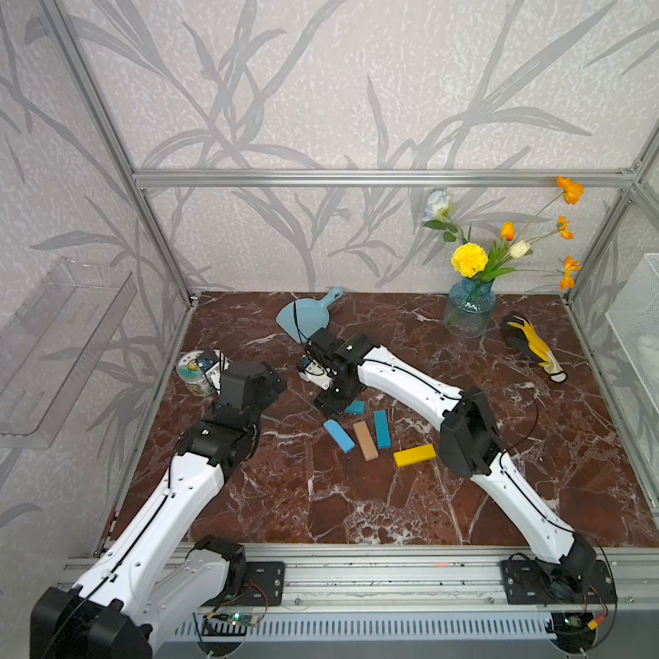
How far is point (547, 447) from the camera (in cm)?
92.9
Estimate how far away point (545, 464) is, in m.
0.905
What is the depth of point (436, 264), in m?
1.197
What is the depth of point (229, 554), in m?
0.649
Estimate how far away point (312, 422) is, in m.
0.967
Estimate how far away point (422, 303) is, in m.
1.217
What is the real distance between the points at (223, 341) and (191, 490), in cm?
67.6
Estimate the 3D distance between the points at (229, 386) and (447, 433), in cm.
32.6
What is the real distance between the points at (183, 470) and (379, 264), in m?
0.825
